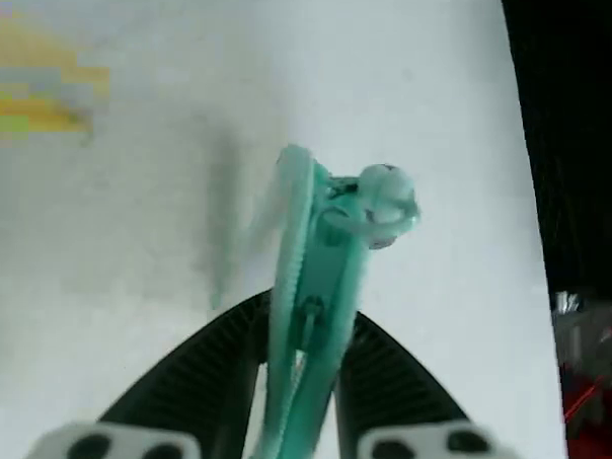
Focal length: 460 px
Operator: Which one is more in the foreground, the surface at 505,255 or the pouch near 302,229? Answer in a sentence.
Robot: Of the surface at 505,255 and the pouch near 302,229, the camera is closer to the pouch near 302,229.
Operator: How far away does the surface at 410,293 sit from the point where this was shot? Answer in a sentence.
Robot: The camera is separated from the surface at 410,293 by 16.6 inches.
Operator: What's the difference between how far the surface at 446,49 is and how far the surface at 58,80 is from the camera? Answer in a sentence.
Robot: Along the optical axis, the surface at 446,49 lies beyond the surface at 58,80 by 5.1 inches.
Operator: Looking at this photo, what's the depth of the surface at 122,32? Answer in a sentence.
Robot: The camera sees the surface at 122,32 at a depth of 11.6 inches.
